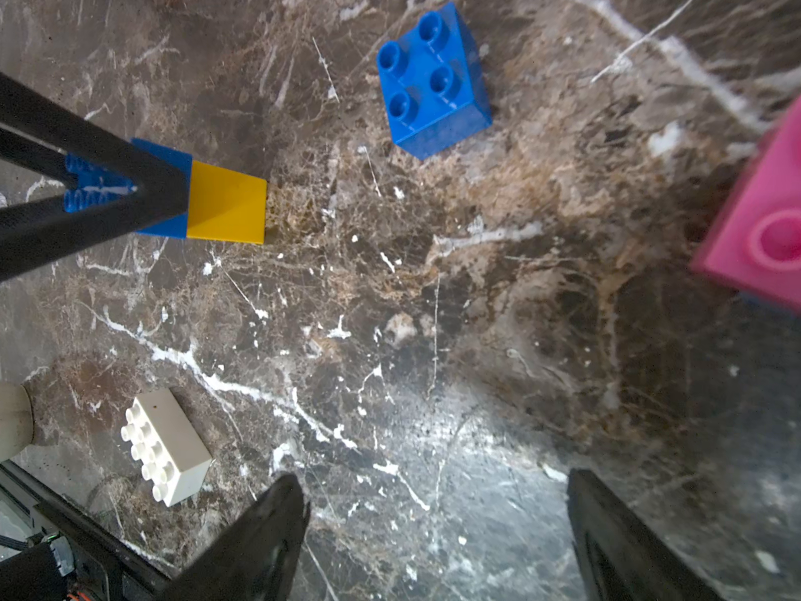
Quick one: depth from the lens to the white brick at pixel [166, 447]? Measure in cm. Close to 21.1 centimeters.
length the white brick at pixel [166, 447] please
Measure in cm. Looks like 7.3 centimeters.
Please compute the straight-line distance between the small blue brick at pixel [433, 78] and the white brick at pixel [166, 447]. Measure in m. roughly 0.250 meters
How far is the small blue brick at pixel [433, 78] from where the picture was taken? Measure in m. 0.106 meters, roughly.
